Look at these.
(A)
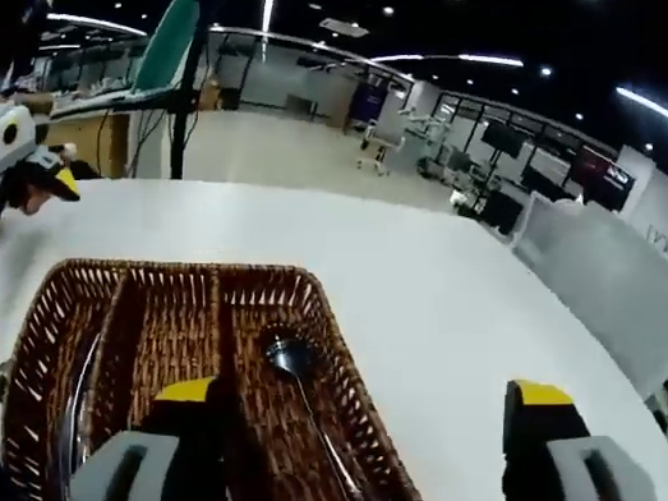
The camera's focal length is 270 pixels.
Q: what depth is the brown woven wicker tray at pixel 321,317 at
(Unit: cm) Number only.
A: 19.5
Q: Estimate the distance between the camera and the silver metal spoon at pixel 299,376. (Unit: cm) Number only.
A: 18.1
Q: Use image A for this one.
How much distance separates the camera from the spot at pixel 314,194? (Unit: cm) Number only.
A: 51.6
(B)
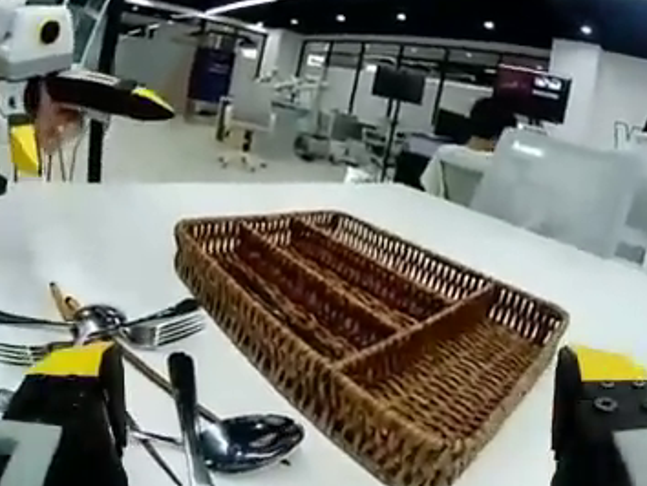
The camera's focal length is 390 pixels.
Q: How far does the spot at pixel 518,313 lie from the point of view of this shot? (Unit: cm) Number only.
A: 37.4
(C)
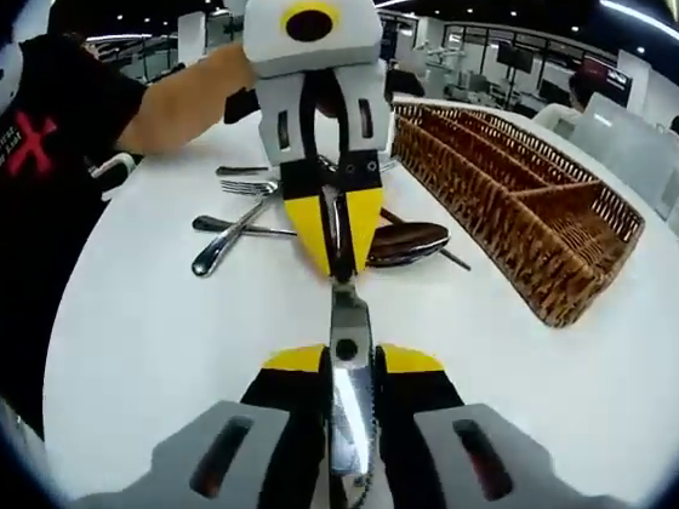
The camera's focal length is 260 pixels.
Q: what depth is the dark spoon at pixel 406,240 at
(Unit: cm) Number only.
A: 16.1
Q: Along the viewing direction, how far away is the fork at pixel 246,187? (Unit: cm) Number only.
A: 23.3
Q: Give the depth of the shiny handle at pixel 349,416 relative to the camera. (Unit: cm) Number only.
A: 8.0
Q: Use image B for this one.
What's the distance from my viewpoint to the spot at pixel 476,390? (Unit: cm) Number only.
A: 28.7
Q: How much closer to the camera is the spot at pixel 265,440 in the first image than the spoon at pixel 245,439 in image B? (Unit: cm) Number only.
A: 6.9
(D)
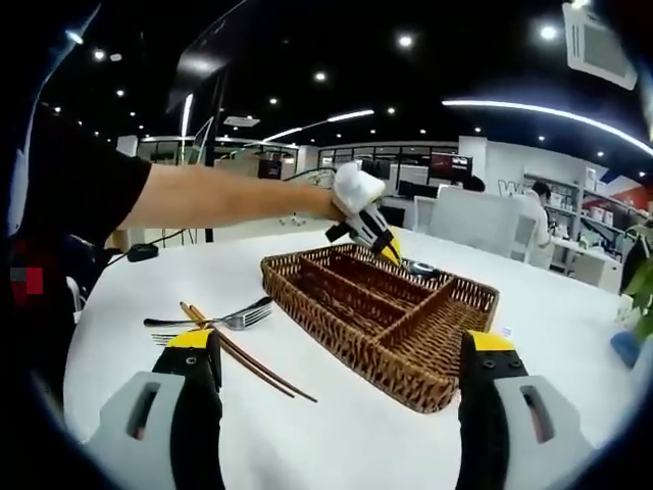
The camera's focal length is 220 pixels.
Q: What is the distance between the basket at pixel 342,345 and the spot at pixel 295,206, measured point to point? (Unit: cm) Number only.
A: 23.2
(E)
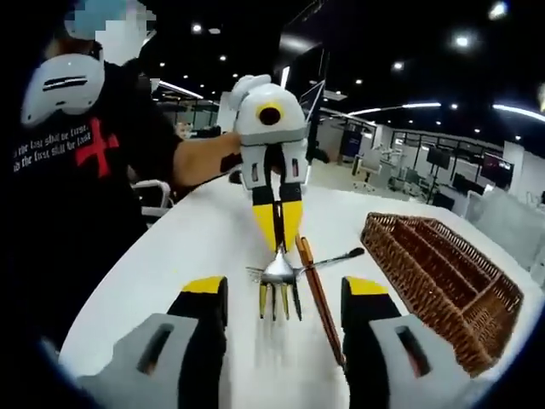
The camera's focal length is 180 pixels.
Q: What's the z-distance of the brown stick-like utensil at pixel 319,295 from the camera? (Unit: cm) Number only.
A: 17.9
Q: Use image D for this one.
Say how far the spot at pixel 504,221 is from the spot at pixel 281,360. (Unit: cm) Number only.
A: 97.1
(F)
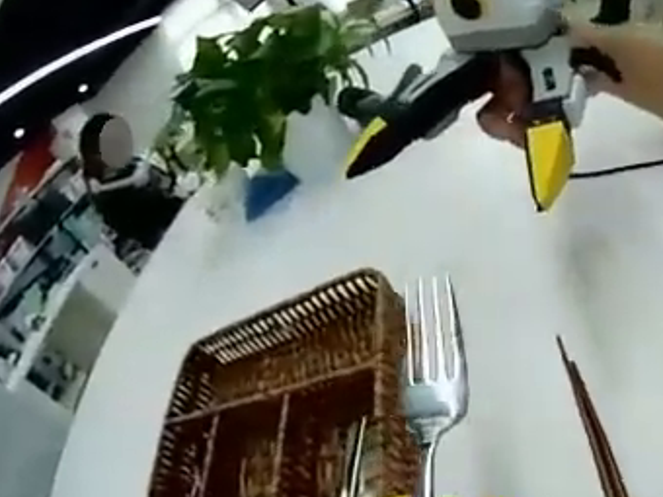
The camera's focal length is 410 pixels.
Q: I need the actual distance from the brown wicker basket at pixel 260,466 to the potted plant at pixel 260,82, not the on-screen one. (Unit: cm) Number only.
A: 50.1
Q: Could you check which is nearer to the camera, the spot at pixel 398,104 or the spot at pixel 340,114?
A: spot at pixel 398,104
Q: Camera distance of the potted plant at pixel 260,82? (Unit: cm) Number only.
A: 57.3
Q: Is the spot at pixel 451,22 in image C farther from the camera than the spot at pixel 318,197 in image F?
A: Yes
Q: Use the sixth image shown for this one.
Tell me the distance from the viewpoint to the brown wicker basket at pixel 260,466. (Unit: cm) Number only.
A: 30.7
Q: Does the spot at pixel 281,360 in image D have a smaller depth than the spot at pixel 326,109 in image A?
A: Yes
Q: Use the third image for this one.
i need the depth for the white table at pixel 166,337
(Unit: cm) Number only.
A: 12.3
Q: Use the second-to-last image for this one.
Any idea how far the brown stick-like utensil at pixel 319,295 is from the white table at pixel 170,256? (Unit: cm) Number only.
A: 19.1
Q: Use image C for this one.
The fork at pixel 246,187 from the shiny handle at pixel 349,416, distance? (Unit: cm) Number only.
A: 21.8
